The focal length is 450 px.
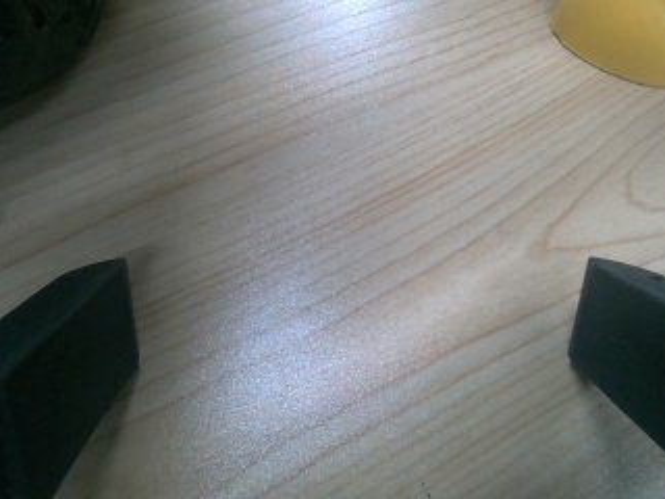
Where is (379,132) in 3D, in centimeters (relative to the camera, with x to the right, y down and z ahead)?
(1.3, -3.3, 12.6)

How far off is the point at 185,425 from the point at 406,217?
7.0cm

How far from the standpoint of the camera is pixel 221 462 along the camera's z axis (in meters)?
0.089

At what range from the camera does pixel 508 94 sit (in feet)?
0.441

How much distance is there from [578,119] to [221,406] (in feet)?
0.401

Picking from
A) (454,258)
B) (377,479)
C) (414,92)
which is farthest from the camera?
(414,92)

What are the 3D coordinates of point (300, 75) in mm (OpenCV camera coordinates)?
(-10, -52, 134)

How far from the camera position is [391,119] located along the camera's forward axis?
0.421ft

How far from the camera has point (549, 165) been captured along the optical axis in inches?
4.88

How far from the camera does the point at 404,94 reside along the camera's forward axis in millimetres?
133

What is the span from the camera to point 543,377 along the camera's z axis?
0.100 meters

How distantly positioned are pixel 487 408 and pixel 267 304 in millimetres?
52

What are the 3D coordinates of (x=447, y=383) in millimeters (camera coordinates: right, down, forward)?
(25, 29, 98)

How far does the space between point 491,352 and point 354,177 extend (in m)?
0.054

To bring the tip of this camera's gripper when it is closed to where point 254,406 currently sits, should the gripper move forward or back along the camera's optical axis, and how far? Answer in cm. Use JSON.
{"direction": "back", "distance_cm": 2.0}

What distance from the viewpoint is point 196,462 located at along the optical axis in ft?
0.291

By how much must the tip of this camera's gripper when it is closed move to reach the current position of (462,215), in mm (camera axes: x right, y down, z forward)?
(30, -16, 2)

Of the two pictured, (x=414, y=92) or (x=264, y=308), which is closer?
(x=264, y=308)

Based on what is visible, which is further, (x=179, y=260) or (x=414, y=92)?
(x=414, y=92)

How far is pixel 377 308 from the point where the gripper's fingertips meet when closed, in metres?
0.013

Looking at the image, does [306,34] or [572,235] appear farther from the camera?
[306,34]

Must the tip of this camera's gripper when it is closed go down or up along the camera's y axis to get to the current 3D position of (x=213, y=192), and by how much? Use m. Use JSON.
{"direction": "up", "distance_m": 0.022}

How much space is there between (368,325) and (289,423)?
2.7cm

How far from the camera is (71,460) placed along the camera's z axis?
0.066 m

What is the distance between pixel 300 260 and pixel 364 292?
0.056 ft

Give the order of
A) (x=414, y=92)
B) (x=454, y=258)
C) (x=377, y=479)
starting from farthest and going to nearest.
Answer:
1. (x=414, y=92)
2. (x=454, y=258)
3. (x=377, y=479)

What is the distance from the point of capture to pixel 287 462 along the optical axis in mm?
90
